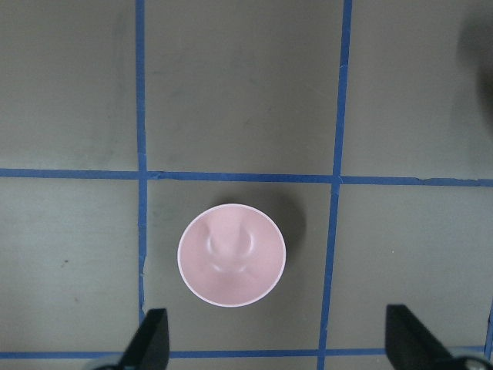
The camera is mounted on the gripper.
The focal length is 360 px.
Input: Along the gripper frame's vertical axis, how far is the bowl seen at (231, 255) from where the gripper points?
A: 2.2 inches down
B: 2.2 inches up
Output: A: 2.2 inches down
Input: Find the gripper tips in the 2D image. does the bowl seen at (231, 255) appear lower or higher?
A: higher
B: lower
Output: A: higher
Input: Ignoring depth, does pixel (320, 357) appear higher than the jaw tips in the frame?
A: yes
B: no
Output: B: no
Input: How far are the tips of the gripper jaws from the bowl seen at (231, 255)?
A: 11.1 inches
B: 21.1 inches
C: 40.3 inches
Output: A: 11.1 inches
